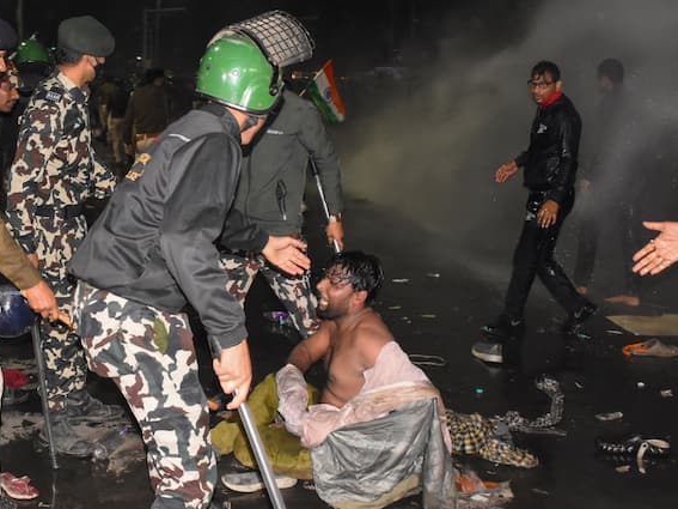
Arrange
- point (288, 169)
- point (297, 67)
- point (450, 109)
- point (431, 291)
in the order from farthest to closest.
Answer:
point (297, 67) > point (450, 109) > point (431, 291) > point (288, 169)

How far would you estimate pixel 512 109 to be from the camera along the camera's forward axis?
15.2m

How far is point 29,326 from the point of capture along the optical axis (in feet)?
13.8

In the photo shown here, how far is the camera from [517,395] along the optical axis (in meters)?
5.78

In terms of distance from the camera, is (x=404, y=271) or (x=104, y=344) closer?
(x=104, y=344)

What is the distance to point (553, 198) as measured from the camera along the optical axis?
6.73m

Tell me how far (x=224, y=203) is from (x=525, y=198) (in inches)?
440

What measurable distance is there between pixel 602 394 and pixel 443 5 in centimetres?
1414

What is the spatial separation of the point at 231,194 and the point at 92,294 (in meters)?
0.71

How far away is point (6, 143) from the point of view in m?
5.42

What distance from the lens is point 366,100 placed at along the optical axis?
20.3 metres

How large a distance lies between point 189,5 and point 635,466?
2667cm

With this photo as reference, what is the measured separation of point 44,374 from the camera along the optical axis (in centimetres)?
450

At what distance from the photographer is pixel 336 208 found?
5.30 meters

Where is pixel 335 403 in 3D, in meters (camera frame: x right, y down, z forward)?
(-0.02, 0.80, 4.40)

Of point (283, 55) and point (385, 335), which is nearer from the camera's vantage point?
point (283, 55)

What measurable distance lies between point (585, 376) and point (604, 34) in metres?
8.59

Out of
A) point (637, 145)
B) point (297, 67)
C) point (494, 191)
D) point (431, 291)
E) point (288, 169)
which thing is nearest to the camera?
point (288, 169)

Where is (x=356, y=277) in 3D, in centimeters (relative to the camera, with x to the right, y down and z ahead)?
(9, 12, 434)

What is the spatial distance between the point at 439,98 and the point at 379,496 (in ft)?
46.6

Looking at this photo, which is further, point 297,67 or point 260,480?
point 297,67

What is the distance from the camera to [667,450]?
4922mm

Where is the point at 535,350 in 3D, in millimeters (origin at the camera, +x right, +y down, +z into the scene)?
(1599, 781, 6766)
